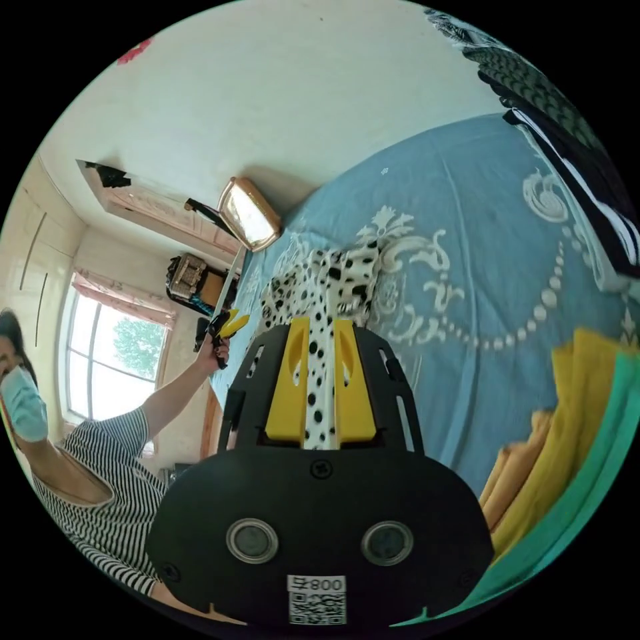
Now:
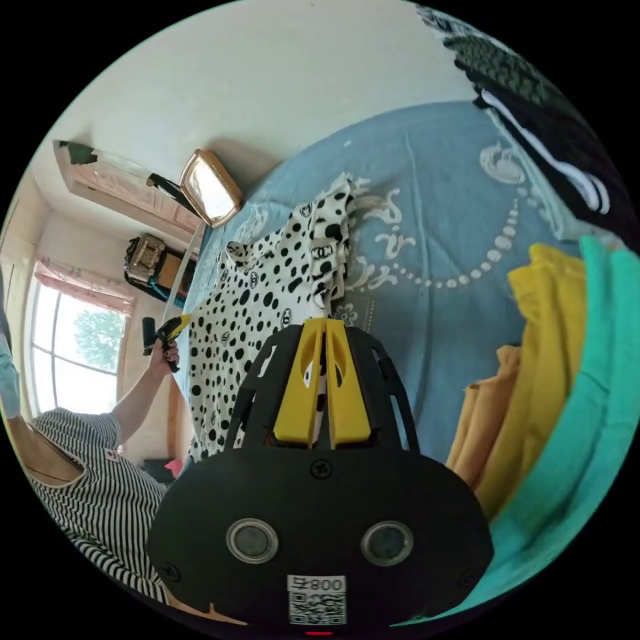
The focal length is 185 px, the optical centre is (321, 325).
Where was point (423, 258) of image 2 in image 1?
[472, 313]
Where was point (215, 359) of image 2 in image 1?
hidden
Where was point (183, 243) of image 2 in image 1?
[225, 263]
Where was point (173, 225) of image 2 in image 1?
[214, 246]
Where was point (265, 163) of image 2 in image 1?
[302, 189]
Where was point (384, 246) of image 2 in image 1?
[432, 296]
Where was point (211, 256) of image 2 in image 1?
[252, 281]
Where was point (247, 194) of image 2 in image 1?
[285, 220]
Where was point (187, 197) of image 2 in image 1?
[226, 221]
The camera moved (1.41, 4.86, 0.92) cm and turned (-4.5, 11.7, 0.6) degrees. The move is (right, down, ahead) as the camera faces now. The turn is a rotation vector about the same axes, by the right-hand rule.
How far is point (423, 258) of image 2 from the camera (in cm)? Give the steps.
In image 1: (472, 313)
Lens distortion: too large to triangulate
Depth ≈ 18.9 cm
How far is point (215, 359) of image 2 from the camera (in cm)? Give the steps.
In image 1: hidden, so can't triangulate
Depth ≈ 43.5 cm
